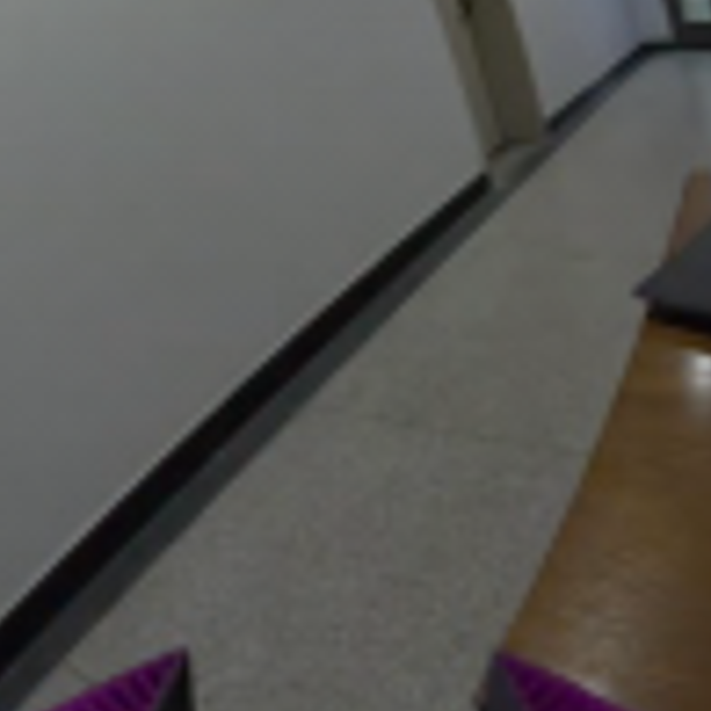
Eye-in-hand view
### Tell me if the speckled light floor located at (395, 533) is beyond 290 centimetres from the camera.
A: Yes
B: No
B: No

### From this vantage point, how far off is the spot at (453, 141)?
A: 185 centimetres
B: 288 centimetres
B: 288 centimetres

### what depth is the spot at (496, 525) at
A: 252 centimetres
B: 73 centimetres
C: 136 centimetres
C: 136 centimetres

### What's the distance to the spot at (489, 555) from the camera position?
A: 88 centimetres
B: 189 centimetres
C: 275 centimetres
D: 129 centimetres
D: 129 centimetres

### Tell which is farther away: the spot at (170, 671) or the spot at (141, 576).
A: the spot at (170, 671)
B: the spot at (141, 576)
B: the spot at (141, 576)

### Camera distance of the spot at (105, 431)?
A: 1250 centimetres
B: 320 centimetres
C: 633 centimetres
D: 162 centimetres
D: 162 centimetres

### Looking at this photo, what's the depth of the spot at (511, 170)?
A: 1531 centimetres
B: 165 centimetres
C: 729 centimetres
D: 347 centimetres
D: 347 centimetres

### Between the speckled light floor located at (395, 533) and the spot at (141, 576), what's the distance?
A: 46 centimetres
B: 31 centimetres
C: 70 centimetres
C: 70 centimetres

